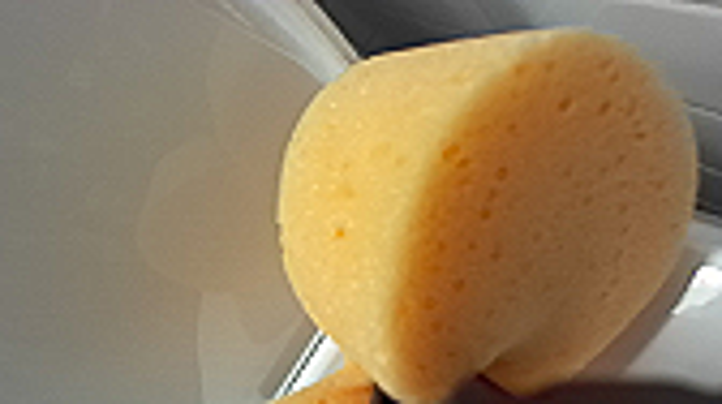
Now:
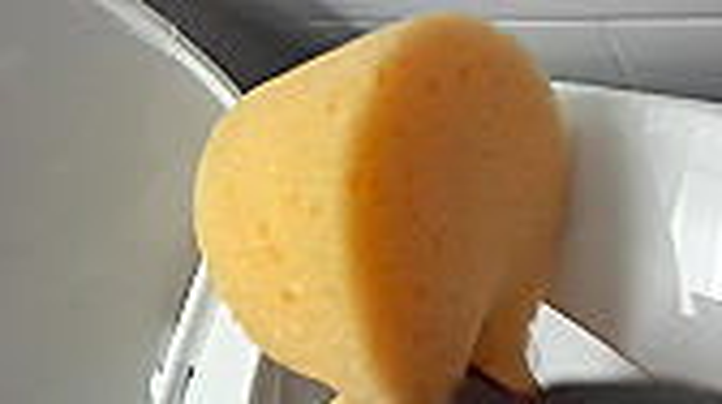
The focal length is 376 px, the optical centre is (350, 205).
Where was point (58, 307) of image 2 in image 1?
[155, 378]
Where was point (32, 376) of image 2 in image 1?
out of view
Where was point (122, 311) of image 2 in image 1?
[222, 381]
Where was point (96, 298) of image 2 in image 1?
[197, 368]
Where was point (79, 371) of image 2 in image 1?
out of view
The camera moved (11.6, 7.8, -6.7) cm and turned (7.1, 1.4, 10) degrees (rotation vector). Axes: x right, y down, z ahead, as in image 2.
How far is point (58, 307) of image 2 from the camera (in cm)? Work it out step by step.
In image 1: (155, 378)
Lens distortion: small
Without the rotation = (155, 378) rotated by (-7.1, -1.4, -10) degrees = (168, 477)
Parallax in y = 477 - 307 = 170 px
Pixels from centre = 477 - 205 = 272 px
Depth = (focal length * move down - pixels from centre * move ahead) / parallax = (376 * 7.8 - 272 * (-6.7)) / 170 = (2932.8 - (-1822.4)) / 170 = 4755.2 / 170 = 28.0 cm
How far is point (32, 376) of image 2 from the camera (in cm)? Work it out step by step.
In image 1: out of view, so can't triangulate
Depth by eye: about 27.8 cm
